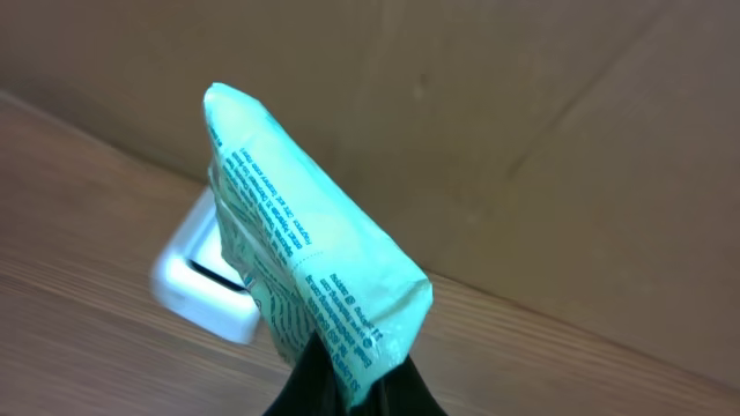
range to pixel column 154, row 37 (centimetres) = 32
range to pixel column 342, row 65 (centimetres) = 28
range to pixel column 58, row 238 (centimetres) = 37
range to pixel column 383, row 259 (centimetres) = 8
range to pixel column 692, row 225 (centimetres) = 29
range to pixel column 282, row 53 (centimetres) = 29
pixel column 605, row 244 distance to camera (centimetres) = 34
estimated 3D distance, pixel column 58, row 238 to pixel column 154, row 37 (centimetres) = 23
